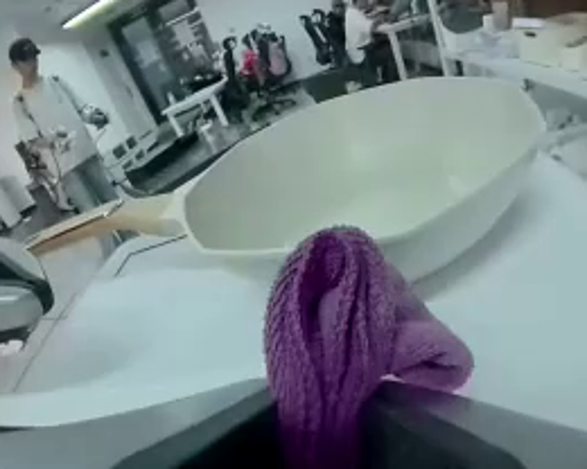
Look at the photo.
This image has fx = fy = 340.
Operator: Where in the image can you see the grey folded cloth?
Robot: grey folded cloth not found
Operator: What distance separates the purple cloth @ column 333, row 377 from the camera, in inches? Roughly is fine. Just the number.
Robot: 3
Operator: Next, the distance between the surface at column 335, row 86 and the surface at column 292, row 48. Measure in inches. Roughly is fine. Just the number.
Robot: 134
